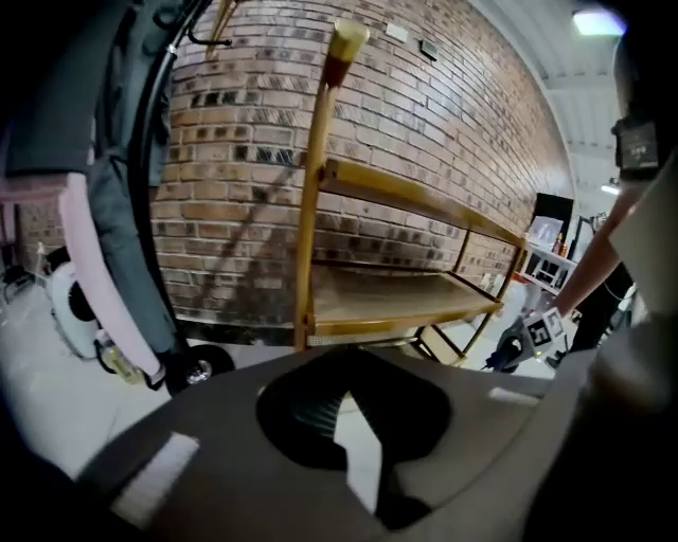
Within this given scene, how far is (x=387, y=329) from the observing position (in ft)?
0.89

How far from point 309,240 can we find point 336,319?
0.462 feet

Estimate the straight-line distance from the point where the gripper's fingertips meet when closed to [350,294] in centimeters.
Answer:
25.5

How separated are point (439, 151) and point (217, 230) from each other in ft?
2.79

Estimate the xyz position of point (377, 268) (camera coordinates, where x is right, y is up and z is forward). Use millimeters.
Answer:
(121, 3, 550)

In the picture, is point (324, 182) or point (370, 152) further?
point (370, 152)

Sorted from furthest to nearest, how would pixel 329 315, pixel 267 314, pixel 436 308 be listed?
pixel 267 314, pixel 436 308, pixel 329 315

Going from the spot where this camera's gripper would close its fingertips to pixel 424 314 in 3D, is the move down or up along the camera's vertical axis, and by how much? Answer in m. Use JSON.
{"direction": "down", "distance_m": 0.041}

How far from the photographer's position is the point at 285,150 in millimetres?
392

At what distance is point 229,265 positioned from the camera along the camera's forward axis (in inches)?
19.30

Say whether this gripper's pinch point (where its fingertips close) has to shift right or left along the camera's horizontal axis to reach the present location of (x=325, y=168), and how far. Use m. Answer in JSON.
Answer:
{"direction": "left", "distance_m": 0.026}

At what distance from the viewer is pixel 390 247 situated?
615 mm

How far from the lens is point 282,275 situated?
55.3 cm

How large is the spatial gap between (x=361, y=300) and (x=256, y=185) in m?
0.44

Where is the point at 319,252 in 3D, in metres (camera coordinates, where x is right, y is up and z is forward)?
(-0.082, 0.059, 0.554)

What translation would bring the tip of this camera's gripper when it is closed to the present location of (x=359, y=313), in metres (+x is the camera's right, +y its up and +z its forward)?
(0.023, -0.030, 0.181)

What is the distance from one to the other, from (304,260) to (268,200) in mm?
359

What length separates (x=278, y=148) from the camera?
384mm

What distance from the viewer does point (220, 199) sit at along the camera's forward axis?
400 millimetres

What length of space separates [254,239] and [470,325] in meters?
1.53

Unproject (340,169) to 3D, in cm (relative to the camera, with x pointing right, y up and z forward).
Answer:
(-0.2, 10.0, 14.6)

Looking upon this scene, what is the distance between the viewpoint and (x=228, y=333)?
1.912 feet

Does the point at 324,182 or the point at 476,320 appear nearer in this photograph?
the point at 324,182

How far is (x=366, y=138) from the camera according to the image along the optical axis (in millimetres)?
425

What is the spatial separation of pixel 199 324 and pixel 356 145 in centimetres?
91.5

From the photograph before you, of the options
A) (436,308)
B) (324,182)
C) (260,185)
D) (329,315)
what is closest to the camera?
(324,182)

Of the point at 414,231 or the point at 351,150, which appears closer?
the point at 351,150
